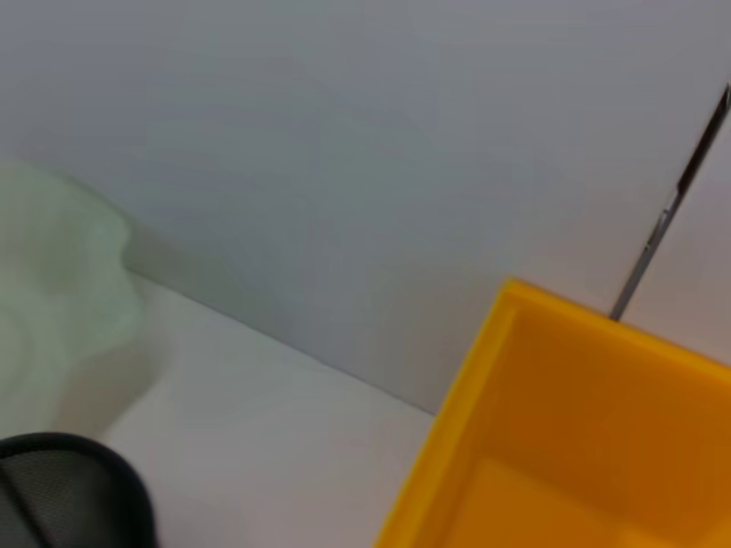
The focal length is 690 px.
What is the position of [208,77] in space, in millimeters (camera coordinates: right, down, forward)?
(-70, -85, 298)

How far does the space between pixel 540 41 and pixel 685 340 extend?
14.3 cm

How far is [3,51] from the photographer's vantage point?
354 millimetres

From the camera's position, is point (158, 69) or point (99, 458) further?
point (158, 69)

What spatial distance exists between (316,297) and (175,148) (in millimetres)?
103

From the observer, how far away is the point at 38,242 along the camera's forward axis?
405 millimetres

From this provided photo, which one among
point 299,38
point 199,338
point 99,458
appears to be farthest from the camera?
point 199,338

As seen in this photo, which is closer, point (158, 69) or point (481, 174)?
point (481, 174)

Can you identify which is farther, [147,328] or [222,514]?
[147,328]

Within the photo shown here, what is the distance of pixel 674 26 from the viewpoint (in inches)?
8.55

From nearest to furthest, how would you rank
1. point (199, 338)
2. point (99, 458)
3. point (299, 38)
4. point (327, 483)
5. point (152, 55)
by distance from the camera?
point (99, 458)
point (299, 38)
point (152, 55)
point (327, 483)
point (199, 338)

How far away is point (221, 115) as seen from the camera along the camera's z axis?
30.9cm

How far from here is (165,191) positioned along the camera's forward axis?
364 mm

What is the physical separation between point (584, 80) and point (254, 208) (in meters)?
0.171

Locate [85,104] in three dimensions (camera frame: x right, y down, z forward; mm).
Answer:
(-143, -86, 349)

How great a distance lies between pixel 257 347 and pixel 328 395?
2.03 inches

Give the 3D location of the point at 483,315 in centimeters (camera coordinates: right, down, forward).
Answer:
(5.3, 1.9, 32.7)

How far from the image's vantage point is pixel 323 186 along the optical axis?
0.314 m

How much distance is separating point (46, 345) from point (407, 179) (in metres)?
0.230

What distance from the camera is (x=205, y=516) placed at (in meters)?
0.332

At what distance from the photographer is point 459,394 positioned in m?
0.273

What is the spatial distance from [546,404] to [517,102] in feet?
0.503

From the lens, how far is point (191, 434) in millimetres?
361
